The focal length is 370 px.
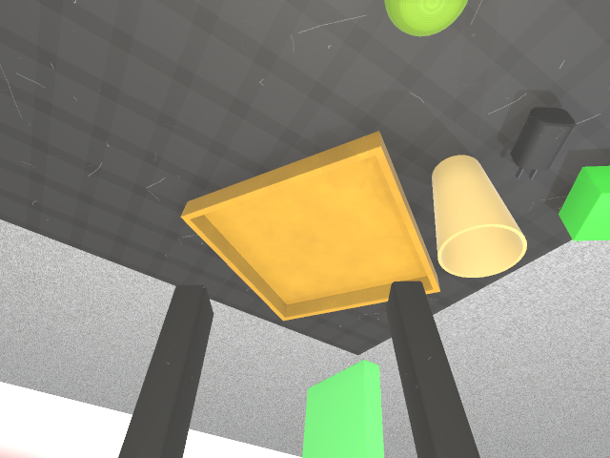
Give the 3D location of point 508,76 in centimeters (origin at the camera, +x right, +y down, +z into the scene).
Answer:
(17.3, -12.9, 31.4)

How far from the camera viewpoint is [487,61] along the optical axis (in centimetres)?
30.6

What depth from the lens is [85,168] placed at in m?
0.429

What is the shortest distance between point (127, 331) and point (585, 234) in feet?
8.910

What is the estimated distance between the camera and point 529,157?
334mm

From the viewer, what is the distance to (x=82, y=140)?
0.401 m

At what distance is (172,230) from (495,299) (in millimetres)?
1847

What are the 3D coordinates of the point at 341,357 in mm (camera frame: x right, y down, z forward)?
(252, 879, 2527)

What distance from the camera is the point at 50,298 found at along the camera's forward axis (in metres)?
2.287

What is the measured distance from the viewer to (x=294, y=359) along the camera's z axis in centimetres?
261.3

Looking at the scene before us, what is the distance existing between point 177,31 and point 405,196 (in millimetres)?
278

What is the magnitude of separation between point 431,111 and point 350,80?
81 millimetres

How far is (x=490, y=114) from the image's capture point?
1.114 ft

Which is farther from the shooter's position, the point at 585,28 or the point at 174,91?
the point at 174,91

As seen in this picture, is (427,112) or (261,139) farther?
(261,139)

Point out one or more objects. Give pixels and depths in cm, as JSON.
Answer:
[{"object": "cup", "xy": [469, 210], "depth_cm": 30.9}, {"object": "charger", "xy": [541, 139], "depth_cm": 32.0}, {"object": "tray", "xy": [318, 231], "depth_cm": 46.8}, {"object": "block", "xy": [588, 205], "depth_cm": 36.2}]

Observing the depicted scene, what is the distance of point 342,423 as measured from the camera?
242.3cm

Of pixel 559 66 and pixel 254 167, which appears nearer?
pixel 559 66
